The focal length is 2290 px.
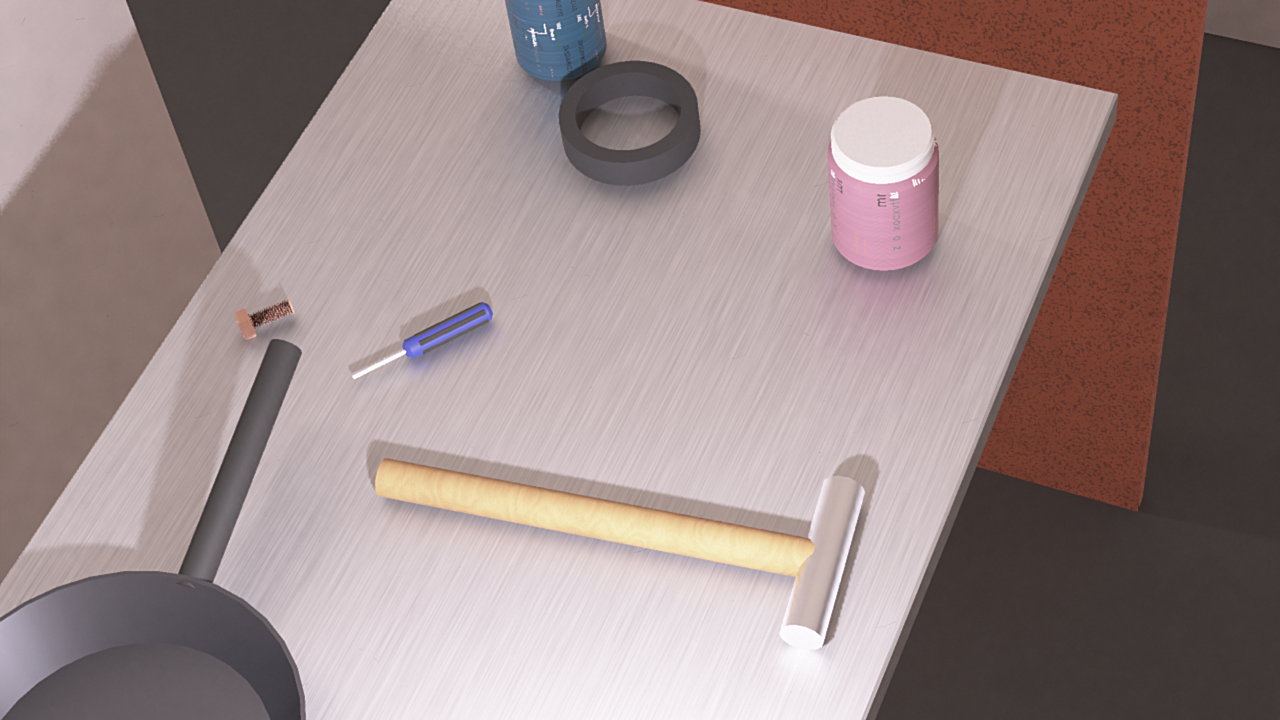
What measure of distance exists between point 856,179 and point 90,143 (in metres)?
0.855

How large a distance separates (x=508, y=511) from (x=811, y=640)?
0.690 feet

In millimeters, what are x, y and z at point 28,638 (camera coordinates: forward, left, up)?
(1399, 374, -171)

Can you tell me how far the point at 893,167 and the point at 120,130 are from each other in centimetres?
89.8

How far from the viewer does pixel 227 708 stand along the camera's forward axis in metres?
1.383

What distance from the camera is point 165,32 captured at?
10.020ft

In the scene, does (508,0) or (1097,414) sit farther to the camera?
(1097,414)

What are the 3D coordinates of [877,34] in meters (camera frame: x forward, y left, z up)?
(2.039, -0.212, 0.290)

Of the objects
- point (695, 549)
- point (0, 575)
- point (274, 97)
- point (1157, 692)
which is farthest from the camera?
point (274, 97)

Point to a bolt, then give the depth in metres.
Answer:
(261, 317), 1.557 metres

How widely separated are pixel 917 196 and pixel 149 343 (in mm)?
1002

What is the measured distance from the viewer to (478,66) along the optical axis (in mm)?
1703

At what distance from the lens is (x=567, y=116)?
1629mm

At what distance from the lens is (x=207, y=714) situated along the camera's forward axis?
4.535 ft

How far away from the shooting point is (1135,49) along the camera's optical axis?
1.928 meters

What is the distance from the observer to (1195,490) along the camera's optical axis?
2.454 metres

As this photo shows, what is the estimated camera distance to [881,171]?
1464 mm

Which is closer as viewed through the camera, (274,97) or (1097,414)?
(1097,414)
